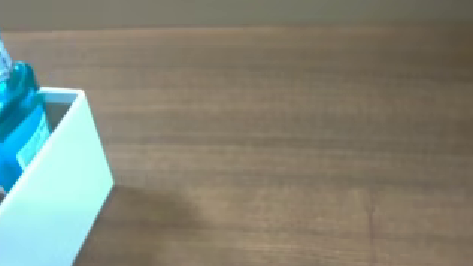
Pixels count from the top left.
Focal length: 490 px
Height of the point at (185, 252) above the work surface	0 mm.
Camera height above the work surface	310 mm.
